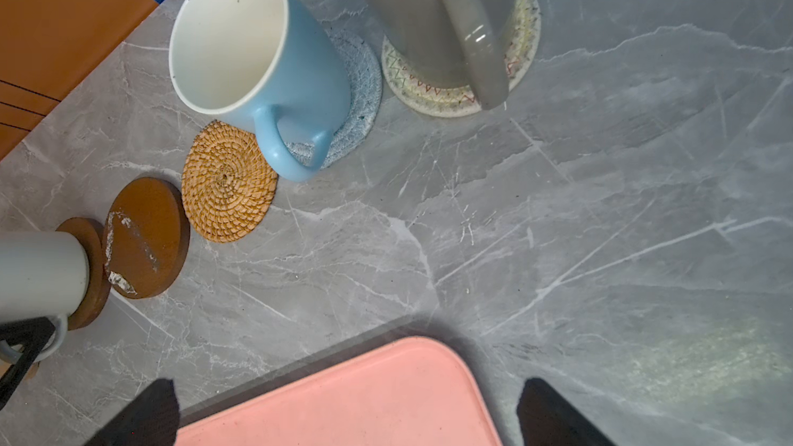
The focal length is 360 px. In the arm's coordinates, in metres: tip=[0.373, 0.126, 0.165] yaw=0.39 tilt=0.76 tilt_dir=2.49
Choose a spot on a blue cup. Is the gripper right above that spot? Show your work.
Blue cup: at (252, 48)
Going straight down, the gripper lands at: (451, 314)
Offset right in the picture: about -0.110 m
Offset up in the picture: about 0.164 m
Picture right, in the arm's axes = (cos(yaw), sin(yaw)) = (cos(0.39), sin(0.39)) = (0.925, 0.380)
Picture up, in the arm's axes = (-sin(yaw), cos(yaw)) = (-0.380, 0.925)
Move = offset right * picture right + offset up * picture up = -0.110 * (0.925, 0.380) + 0.164 * (-0.380, 0.925) = (-0.164, 0.110) m
Target = tip + move = (0.373, 0.126) + (-0.164, 0.110) = (0.209, 0.236) m
Length of the move = sqrt((-0.164)^2 + 0.110^2) = 0.197 m
Lined up (within 0.02 m)? 0.197 >= 0.02, so no
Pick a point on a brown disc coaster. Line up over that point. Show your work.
Brown disc coaster: at (96, 261)
Going straight down, the gripper lands at: (451, 314)
Offset right in the picture: about -0.350 m
Offset up in the picture: about 0.033 m
Picture right, in the arm's axes = (cos(yaw), sin(yaw)) = (cos(0.39), sin(0.39)) = (0.925, 0.380)
Picture up, in the arm's axes = (-sin(yaw), cos(yaw)) = (-0.380, 0.925)
Move = offset right * picture right + offset up * picture up = -0.350 * (0.925, 0.380) + 0.033 * (-0.380, 0.925) = (-0.336, -0.102) m
Target = tip + move = (0.373, 0.126) + (-0.336, -0.102) = (0.037, 0.024) m
Length of the move = sqrt((-0.336)^2 + (-0.102)^2) = 0.351 m
Lined up before moving (within 0.02 m)? 0.351 >= 0.02, so no
